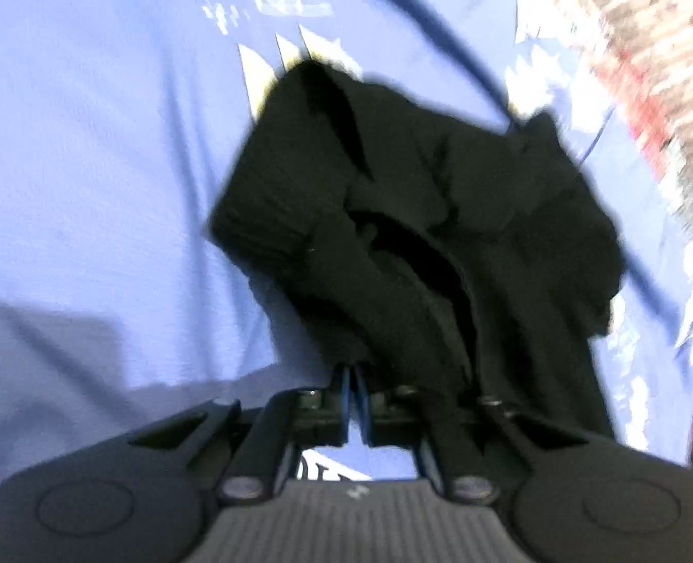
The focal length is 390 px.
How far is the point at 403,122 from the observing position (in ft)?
0.75

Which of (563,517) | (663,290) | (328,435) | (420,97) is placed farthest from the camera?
(663,290)

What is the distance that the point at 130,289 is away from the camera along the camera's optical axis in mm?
159

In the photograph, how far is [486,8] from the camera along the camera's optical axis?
374 millimetres

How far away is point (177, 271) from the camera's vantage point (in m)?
0.17

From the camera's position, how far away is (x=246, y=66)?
0.23 metres

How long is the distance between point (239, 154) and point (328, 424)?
15.8 cm

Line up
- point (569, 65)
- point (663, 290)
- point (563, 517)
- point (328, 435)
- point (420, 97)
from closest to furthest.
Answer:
point (563, 517)
point (328, 435)
point (420, 97)
point (569, 65)
point (663, 290)

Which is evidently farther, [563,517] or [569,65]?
[569,65]

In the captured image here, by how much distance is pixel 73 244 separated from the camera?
147 mm

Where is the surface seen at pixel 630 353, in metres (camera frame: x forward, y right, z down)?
(0.442, 0.409, 0.104)

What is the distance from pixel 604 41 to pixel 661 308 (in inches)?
20.88

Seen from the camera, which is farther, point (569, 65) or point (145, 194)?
point (569, 65)

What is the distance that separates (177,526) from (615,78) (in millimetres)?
765

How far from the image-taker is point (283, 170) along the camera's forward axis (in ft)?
0.63

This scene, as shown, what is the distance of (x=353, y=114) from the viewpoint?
0.21 metres

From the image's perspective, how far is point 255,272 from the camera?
0.633 ft

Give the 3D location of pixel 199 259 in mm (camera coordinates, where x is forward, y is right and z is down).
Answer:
(180, -72, -11)

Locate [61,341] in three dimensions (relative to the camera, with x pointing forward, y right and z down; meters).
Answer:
(0.135, -0.125, 0.026)

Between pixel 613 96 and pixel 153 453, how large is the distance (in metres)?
0.66

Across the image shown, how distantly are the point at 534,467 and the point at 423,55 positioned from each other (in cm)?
40.8

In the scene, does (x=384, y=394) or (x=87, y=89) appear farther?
(x=87, y=89)

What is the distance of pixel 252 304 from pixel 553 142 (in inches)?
14.49
